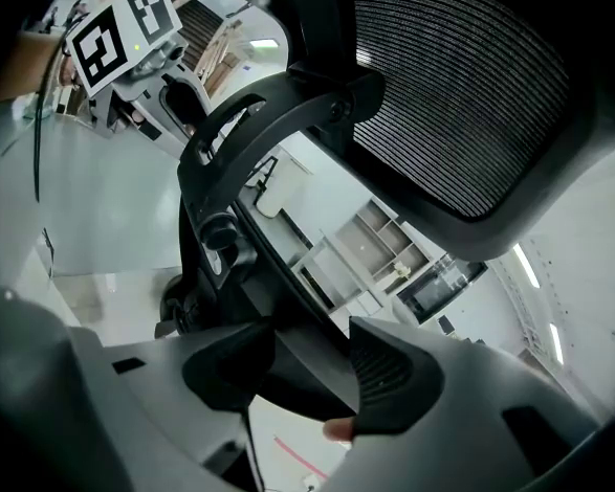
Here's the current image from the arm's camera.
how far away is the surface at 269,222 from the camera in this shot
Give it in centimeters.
190.0 centimeters

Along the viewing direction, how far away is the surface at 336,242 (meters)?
1.571 meters

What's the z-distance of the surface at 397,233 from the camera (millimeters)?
1464 millimeters

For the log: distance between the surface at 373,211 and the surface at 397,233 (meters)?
0.339 meters

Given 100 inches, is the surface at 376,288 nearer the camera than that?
Yep

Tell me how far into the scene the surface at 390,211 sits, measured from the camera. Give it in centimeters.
147.6 centimeters

